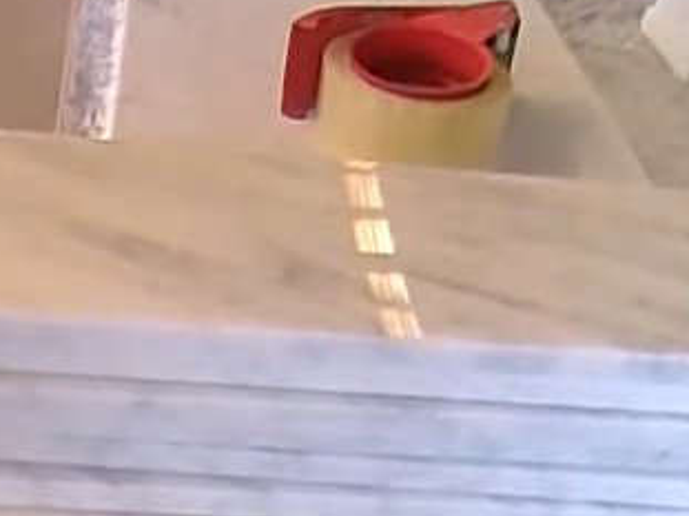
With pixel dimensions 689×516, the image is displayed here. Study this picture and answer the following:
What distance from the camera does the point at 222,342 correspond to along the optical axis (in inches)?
13.08

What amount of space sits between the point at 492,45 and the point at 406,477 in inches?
15.25

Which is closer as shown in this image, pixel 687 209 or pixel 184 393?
pixel 184 393

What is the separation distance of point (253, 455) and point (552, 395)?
86 millimetres

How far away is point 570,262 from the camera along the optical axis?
38.2 cm

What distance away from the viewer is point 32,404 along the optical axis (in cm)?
33.5

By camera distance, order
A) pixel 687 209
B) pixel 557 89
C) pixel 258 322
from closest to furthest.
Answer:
pixel 258 322 < pixel 687 209 < pixel 557 89

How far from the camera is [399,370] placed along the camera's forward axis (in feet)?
1.122

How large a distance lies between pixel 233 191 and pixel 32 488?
11.1 cm

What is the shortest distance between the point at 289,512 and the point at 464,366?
66 mm

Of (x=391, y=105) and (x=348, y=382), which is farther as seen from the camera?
(x=391, y=105)

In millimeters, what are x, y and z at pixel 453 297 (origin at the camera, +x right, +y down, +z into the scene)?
(31, 11, 360)

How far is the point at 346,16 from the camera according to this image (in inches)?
26.94

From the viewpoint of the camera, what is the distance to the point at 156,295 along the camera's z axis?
1.106ft

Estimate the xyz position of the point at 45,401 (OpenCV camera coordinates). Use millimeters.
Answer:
(-81, 39, 336)

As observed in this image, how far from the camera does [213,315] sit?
1.095 feet

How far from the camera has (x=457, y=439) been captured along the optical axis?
35.3 cm

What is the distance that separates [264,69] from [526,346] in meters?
0.402

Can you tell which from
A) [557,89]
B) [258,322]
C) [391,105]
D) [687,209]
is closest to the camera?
[258,322]

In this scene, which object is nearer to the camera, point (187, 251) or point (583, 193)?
point (187, 251)

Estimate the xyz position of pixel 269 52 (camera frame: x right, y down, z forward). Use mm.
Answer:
(-43, -117, 712)

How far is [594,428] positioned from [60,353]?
15.1cm

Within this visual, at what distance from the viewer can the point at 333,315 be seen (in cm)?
33.8
